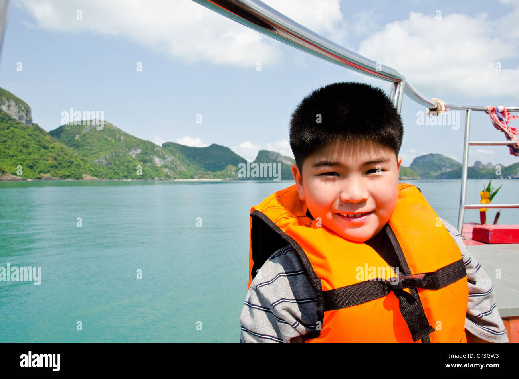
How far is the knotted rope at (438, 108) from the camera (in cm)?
228.3
